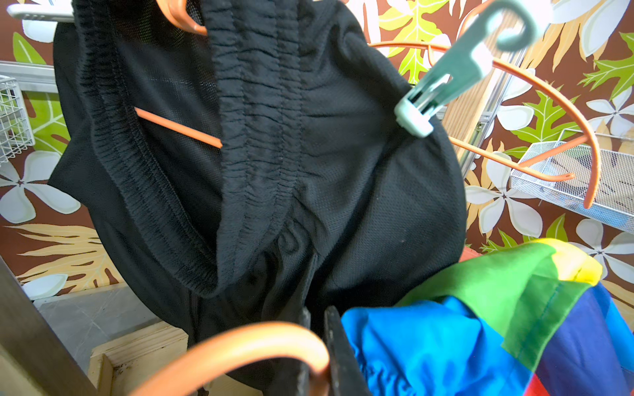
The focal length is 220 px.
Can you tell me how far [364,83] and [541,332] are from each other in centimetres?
14.1

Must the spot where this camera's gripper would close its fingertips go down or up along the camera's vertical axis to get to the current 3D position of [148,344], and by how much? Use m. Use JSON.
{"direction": "down", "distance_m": 0.187}

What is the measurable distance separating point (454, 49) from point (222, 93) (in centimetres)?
9.7

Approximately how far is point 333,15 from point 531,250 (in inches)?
6.36

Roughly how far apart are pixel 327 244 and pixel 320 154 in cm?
5.4

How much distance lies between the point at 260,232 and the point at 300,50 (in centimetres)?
10.1

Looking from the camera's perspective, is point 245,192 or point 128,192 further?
point 128,192

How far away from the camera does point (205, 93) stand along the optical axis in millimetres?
192

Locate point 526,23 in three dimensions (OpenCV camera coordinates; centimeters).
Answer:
(5.1, -3.9, 5.3)

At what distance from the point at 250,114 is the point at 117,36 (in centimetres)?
14.6

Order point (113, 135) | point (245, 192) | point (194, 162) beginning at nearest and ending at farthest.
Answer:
point (245, 192) < point (113, 135) < point (194, 162)

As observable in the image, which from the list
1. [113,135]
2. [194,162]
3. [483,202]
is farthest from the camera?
[483,202]

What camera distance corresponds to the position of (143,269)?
0.295m

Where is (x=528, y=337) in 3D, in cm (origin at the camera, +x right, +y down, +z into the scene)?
(10.4, 6.5, 10.8)

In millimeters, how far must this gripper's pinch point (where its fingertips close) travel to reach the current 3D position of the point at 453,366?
63

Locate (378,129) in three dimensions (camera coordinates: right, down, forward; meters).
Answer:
(0.033, -0.033, 0.117)

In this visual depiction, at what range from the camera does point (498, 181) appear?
72.5 centimetres

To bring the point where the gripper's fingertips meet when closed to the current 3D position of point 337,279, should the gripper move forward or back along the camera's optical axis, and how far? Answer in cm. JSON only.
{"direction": "forward", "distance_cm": 5.7}

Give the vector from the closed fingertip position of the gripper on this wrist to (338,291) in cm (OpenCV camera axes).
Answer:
(1.6, 1.3, 6.3)

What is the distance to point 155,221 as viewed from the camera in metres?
0.207

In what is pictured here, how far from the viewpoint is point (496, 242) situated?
74.7 centimetres

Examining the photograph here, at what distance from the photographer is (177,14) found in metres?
0.129

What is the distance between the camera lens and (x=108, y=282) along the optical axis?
0.504 m

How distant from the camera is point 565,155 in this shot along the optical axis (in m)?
0.573

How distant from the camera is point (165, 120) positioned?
19.4 cm

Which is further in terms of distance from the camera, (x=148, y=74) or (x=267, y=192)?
(x=148, y=74)
